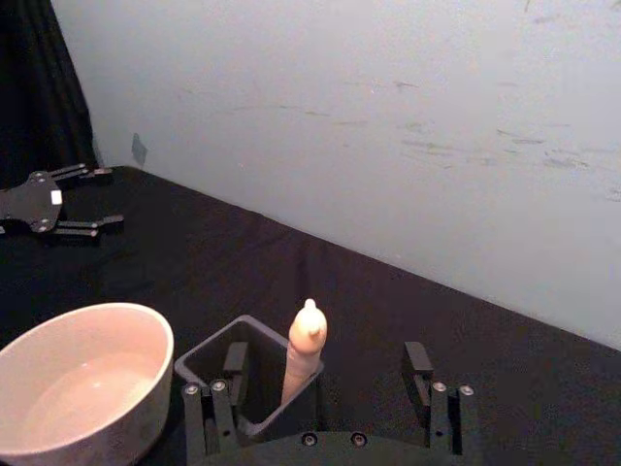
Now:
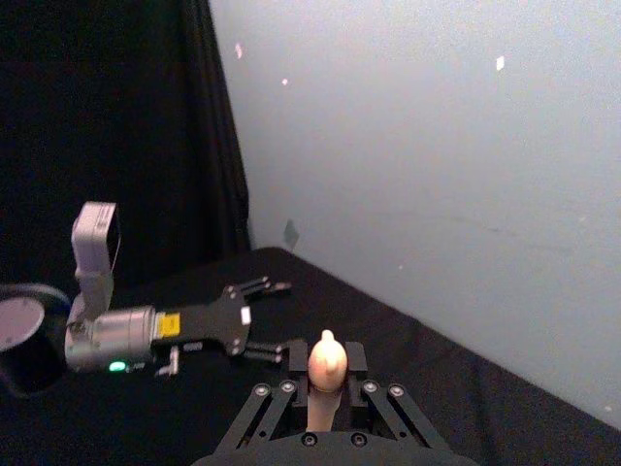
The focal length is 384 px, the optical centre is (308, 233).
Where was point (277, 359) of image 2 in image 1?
[93, 233]
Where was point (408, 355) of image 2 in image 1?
[246, 241]
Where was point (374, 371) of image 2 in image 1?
[211, 256]
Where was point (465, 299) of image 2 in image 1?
[294, 185]
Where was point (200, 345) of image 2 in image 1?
[1, 229]
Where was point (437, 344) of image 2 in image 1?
[273, 230]
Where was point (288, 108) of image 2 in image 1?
[115, 0]
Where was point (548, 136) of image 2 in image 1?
[343, 13]
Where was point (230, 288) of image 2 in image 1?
[38, 174]
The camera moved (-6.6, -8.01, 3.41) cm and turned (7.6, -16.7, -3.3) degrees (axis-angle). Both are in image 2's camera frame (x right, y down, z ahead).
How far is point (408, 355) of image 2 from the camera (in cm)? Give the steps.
Match in image 1: (246, 241)
Lens distortion: small
With the camera's turn undone = (246, 241) rotated by (-7.6, 16.7, 3.3) degrees = (357, 292)
Shift in y = 292 - 355 = -63 px
Pixels from centre = 292 - 233 = 59 px
Depth = (focal length · move down - pixels from centre · move ahead) / shift = (384 · (-8.01) - 59 · 3.41) / (-63) = (-3075.84 - 201.19) / (-63) = -3277.03 / (-63) = 52.0 cm
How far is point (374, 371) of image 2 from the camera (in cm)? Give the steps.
Match in image 1: (211, 256)
Lens distortion: small
With the camera's turn undone = (211, 256) rotated by (-7.6, 16.7, 3.3) degrees = (322, 304)
Shift in y = 304 - 371 = -67 px
Pixels from centre = 304 - 233 = 71 px
Depth = (focal length · move down - pixels from centre · move ahead) / shift = (384 · (-8.01) - 71 · 3.41) / (-67) = (-3075.84 - 242.11) / (-67) = -3317.95 / (-67) = 49.5 cm
